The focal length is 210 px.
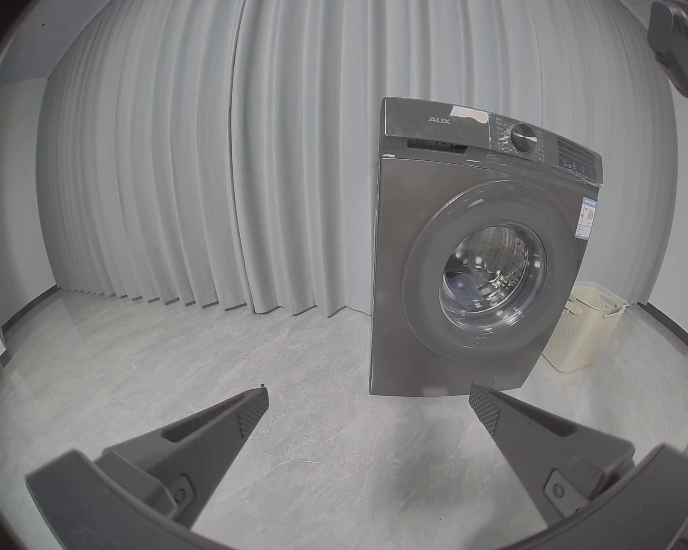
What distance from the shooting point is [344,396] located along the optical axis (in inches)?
26.99

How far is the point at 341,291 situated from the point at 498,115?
0.979 metres

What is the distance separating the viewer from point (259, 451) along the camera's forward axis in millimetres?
493

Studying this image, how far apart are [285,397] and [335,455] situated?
27.6cm

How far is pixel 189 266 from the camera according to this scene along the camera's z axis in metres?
1.092

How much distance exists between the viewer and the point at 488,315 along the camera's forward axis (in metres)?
0.543

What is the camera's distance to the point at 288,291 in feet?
3.600

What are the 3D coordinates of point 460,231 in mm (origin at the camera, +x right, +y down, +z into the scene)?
(248, -95, 414)

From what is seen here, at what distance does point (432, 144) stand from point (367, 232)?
0.601 metres

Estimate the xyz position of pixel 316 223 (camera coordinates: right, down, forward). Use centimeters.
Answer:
(-12.5, -23.3, 95.8)

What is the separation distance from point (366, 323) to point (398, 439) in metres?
0.609

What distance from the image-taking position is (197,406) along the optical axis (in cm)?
61.6

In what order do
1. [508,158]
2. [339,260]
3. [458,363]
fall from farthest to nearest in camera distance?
1. [339,260]
2. [458,363]
3. [508,158]

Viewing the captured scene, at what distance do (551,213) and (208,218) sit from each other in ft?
4.389

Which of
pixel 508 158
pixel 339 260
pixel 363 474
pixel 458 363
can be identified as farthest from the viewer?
pixel 339 260

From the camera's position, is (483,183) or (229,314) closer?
(483,183)

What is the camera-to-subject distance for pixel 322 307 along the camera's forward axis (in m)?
1.137

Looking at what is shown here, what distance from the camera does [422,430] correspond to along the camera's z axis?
541 mm

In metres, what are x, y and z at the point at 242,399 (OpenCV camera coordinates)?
(-0.047, 0.055, 0.083)

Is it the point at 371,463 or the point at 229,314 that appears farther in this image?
the point at 229,314

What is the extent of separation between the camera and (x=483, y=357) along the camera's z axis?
1.770 feet

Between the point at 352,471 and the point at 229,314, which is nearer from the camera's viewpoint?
the point at 352,471

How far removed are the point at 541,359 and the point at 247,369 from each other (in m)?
1.324
